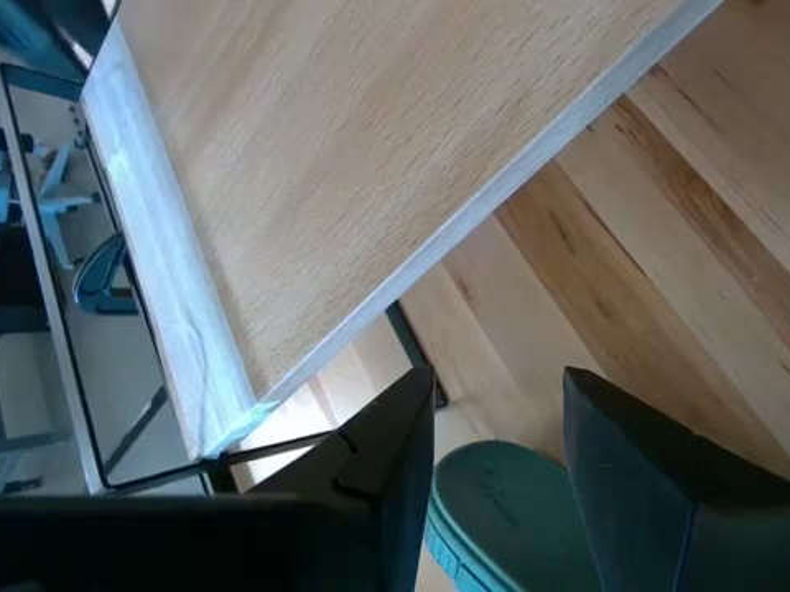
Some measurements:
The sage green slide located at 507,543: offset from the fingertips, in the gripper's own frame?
Right by 0.010 meters; down by 0.110 meters; forward by 0.072 meters.
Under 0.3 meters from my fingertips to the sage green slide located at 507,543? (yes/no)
Yes.
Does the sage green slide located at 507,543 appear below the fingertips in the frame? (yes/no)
Yes.
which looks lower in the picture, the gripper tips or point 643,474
Point 643,474.
